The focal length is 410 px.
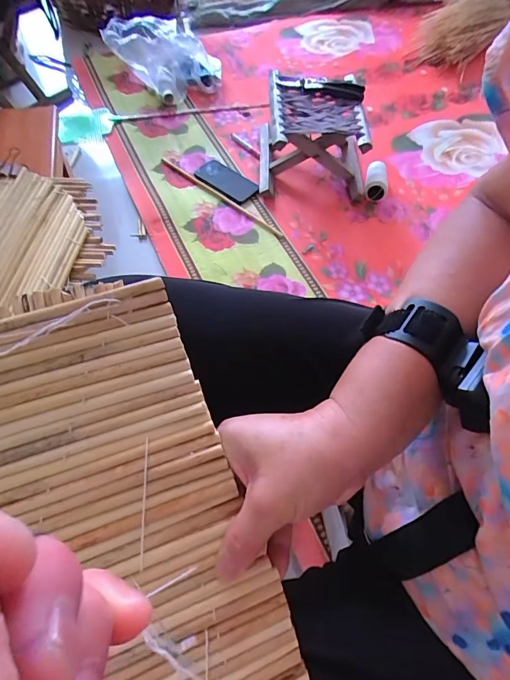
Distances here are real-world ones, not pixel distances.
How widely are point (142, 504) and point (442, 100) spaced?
143.8 cm

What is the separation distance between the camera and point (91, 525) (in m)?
0.22

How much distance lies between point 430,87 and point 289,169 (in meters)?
0.64

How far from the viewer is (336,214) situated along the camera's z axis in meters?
0.94

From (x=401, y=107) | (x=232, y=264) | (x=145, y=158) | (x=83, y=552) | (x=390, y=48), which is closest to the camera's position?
(x=83, y=552)

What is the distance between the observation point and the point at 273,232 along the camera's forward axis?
3.043 ft

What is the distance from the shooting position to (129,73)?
1.13m

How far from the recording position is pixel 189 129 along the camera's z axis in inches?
42.30

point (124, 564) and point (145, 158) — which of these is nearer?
point (124, 564)

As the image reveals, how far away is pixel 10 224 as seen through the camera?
0.58 meters

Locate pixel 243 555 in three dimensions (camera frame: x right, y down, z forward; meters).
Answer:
(-0.006, 0.117, 0.221)

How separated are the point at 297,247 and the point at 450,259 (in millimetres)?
653

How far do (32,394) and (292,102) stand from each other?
0.91 m

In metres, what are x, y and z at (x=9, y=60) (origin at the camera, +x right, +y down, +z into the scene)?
(-0.641, -0.729, 1.067)

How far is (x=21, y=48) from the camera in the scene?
3.973 ft

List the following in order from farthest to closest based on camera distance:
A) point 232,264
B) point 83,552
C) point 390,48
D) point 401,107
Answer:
point 390,48, point 401,107, point 232,264, point 83,552

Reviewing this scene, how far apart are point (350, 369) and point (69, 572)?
0.20 metres

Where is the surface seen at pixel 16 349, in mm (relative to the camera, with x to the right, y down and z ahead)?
(-135, 5, 232)

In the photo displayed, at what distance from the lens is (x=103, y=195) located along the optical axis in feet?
3.43

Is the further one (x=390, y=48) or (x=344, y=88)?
(x=390, y=48)

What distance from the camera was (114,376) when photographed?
242mm

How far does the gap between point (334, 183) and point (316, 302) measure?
760 mm

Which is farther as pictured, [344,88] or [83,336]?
[344,88]
